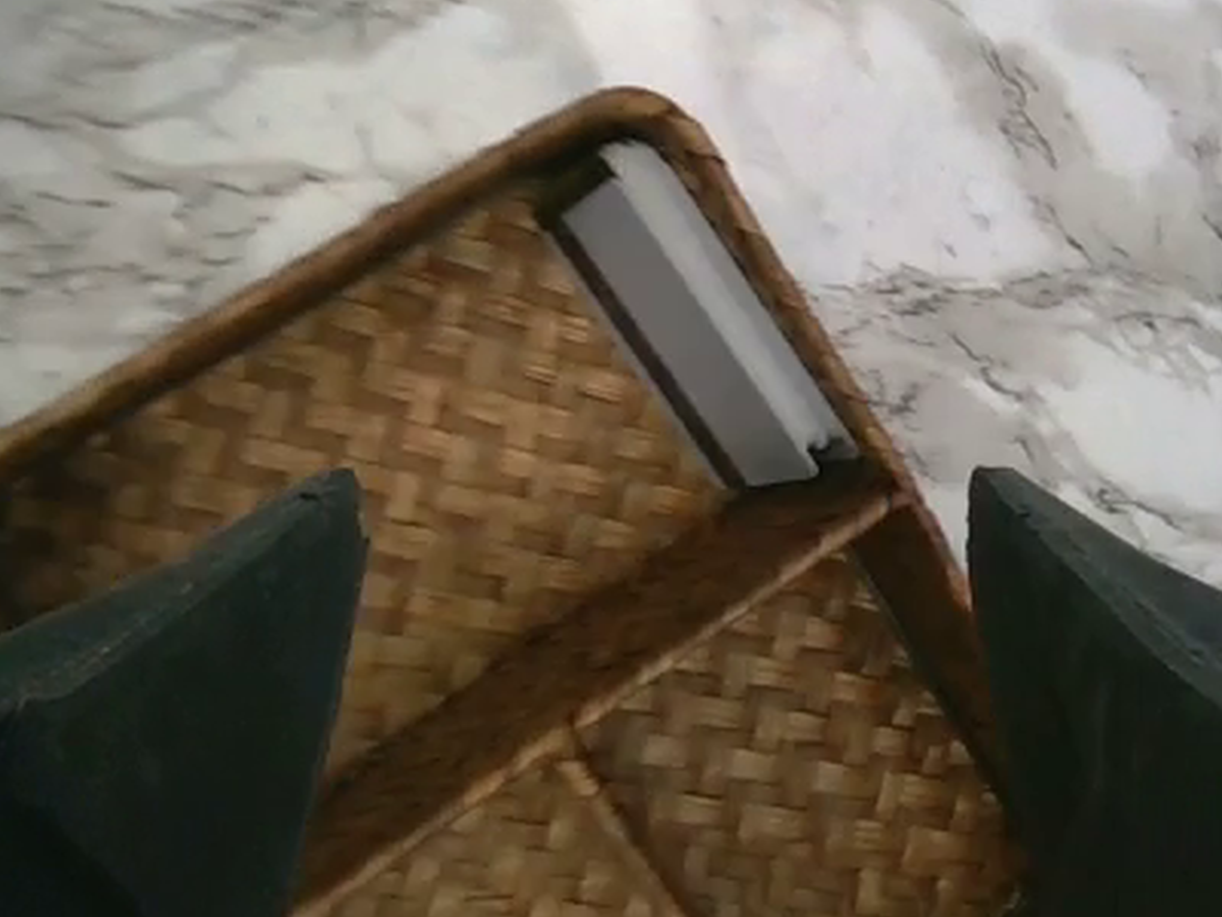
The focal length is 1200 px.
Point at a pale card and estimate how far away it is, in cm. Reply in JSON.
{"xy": [701, 316], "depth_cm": 28.3}
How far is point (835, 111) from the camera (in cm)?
35.0
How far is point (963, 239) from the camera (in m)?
0.360
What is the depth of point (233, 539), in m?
0.118
